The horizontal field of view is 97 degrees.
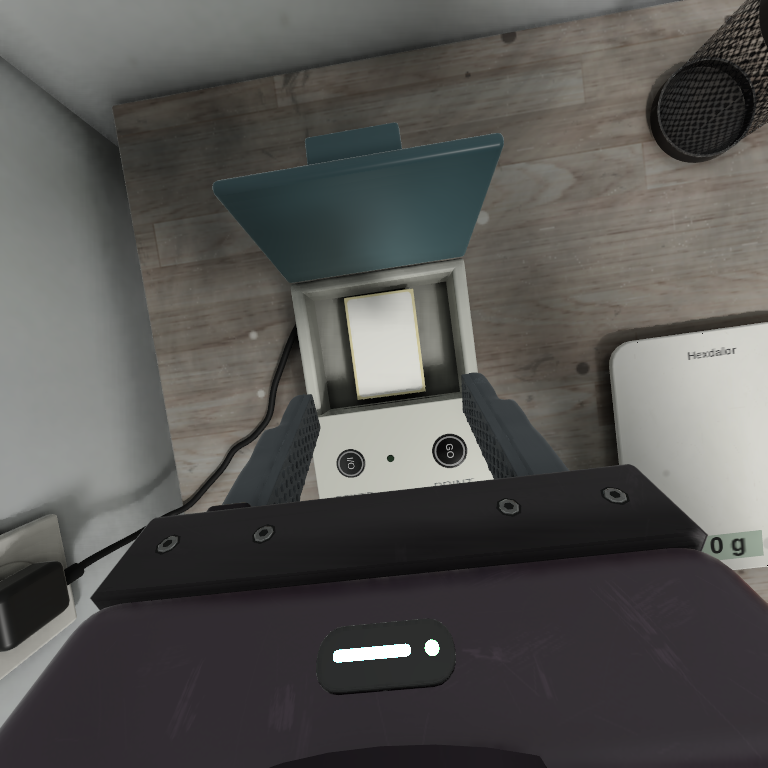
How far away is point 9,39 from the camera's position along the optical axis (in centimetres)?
25.3

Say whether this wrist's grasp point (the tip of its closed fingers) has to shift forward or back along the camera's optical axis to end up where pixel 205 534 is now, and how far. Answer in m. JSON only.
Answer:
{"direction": "back", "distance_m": 0.092}

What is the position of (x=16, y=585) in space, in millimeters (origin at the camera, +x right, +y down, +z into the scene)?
(-221, 121, 202)

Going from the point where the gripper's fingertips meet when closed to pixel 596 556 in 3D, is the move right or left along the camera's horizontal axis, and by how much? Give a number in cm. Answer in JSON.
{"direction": "right", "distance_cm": 3.4}

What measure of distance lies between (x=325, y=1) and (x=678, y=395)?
1.421 ft

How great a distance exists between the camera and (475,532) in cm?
6.3

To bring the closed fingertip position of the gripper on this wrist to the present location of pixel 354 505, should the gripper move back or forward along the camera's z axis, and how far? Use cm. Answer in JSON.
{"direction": "back", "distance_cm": 9.0}

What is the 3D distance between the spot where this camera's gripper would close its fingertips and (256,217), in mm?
115

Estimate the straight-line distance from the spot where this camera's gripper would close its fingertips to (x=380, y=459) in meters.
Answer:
0.098

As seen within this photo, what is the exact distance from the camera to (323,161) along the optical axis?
15.2cm

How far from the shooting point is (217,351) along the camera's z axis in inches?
12.93

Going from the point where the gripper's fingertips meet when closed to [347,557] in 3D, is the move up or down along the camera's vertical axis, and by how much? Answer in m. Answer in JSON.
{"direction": "down", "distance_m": 0.023}

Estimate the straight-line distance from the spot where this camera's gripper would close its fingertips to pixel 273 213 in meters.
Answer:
0.111

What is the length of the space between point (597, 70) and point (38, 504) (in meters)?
0.581

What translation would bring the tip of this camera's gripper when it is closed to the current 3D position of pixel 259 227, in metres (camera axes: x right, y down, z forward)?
(-0.068, -0.092, 0.015)

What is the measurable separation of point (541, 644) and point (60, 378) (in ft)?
1.218

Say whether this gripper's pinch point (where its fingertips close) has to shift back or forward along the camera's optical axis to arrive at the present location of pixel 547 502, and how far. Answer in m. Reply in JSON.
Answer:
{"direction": "back", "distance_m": 0.097}

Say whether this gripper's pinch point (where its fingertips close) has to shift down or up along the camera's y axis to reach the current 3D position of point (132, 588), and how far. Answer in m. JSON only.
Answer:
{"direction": "down", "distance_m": 0.029}

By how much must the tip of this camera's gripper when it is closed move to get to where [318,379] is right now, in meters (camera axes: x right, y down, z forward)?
(-0.053, -0.012, 0.097)

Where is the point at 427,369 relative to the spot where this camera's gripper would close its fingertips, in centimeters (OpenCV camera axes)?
(3.5, -2.1, 12.0)
